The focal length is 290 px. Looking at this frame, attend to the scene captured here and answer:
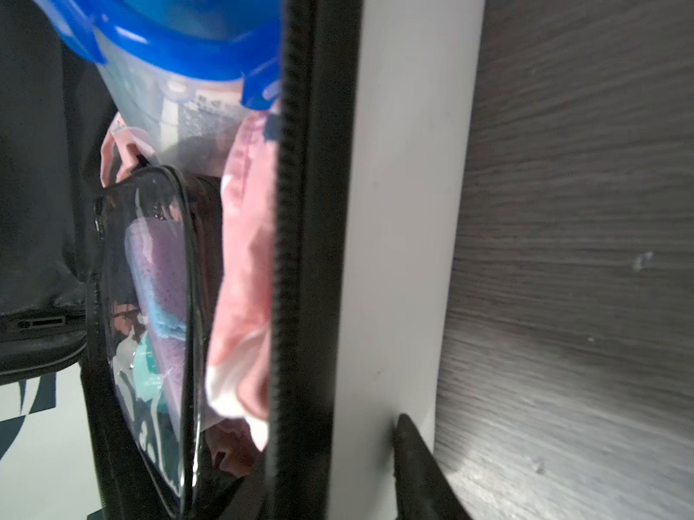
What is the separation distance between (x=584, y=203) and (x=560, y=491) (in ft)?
0.319

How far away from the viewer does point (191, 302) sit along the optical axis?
104mm

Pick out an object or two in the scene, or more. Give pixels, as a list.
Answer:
- blue-lidded clear container (173, 44)
- clear black-trimmed pouch (150, 293)

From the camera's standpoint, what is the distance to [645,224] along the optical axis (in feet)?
0.293

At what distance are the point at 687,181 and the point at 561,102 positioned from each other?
4.3cm

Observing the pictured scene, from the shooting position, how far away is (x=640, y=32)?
8.9 centimetres

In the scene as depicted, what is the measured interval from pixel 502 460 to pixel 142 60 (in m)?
0.194

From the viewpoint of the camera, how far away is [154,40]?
0.307 ft

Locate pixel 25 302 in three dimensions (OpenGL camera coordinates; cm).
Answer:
(-29.9, -3.7, -27.1)

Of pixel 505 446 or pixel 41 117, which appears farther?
pixel 41 117

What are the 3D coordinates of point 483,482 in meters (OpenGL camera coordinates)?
(0.059, -0.089, -0.124)

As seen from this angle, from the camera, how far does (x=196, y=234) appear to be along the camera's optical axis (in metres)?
0.105

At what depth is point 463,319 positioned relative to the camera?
0.422 ft

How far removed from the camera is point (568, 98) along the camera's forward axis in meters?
0.101

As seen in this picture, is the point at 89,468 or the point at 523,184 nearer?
the point at 523,184

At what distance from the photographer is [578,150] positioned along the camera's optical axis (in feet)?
0.327

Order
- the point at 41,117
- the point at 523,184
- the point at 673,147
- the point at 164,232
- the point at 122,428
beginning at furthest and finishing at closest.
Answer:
the point at 41,117 → the point at 122,428 → the point at 164,232 → the point at 523,184 → the point at 673,147
